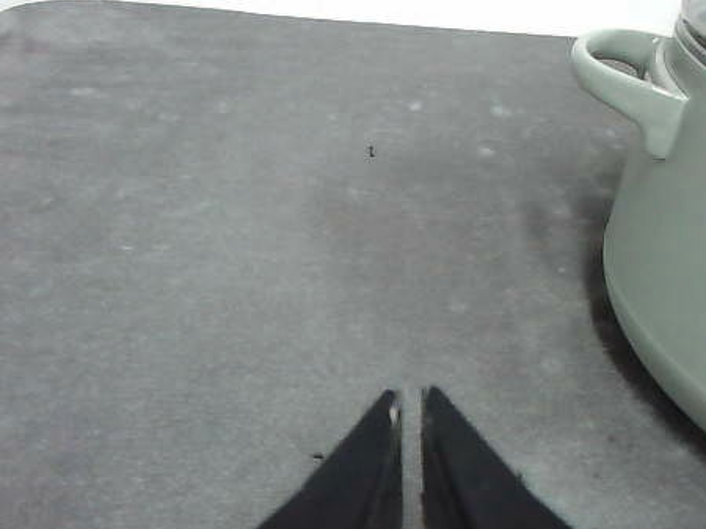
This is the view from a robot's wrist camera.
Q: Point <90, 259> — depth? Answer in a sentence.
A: Seen from the camera, point <90, 259> lies at a depth of 14.4 in.
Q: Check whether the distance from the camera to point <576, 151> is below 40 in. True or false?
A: true
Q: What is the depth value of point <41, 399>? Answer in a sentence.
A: Judging by eye, point <41, 399> is 11.4 in from the camera.
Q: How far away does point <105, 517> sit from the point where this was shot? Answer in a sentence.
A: The distance from the camera to point <105, 517> is 9.7 in.
